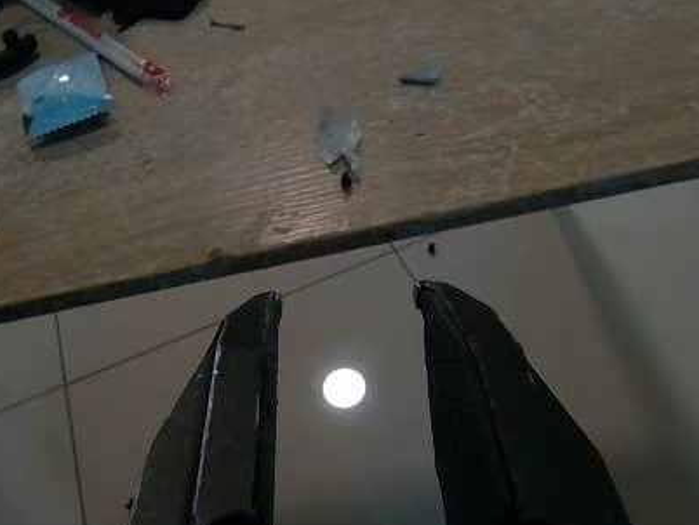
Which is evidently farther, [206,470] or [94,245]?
[94,245]

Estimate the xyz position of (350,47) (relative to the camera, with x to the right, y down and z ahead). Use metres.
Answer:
(0.000, -0.094, 0.302)

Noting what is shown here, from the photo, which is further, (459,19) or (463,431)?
(459,19)

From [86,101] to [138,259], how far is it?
0.088 meters

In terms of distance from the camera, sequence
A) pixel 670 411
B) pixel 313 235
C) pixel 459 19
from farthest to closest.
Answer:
pixel 670 411
pixel 459 19
pixel 313 235

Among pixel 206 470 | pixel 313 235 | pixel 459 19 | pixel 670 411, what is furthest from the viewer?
pixel 670 411

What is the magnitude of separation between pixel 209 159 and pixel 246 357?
0.618 ft

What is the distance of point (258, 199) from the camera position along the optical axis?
246mm

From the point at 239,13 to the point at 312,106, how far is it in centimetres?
9.5

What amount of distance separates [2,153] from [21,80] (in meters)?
0.034

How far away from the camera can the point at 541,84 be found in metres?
0.266

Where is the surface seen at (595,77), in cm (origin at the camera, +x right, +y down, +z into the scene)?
(9.2, -7.0, 26.5)

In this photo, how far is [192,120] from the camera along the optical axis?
284 millimetres

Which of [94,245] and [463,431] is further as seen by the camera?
[94,245]

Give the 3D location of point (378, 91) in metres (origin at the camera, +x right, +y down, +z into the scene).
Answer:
(0.011, -0.069, 0.278)

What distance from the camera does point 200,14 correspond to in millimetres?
341

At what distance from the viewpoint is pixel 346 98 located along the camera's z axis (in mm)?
278

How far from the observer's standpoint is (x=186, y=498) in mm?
70

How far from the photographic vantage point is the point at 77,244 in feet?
0.798

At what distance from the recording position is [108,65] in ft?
1.053

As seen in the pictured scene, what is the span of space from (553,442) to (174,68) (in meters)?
0.277

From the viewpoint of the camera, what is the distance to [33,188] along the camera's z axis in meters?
0.269

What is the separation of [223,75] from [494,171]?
5.23 inches
